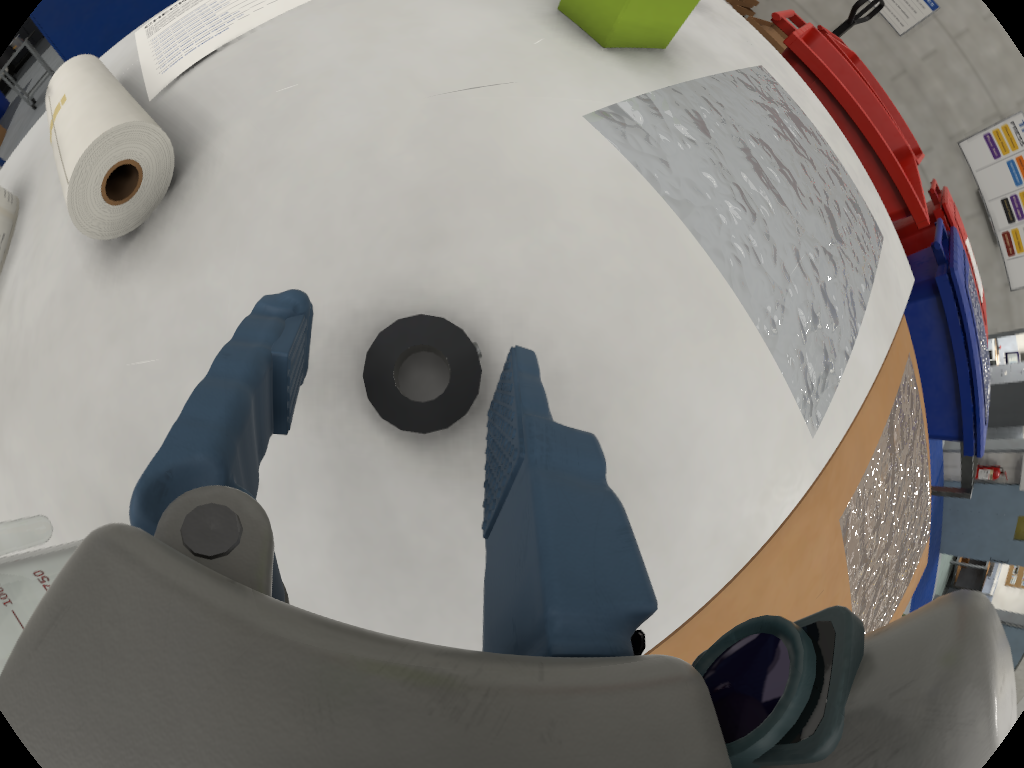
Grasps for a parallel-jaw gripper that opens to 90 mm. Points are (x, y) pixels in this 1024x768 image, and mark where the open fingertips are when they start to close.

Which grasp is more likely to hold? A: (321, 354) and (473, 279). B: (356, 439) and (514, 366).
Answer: B

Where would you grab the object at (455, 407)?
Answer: [[353, 411], [492, 342]]

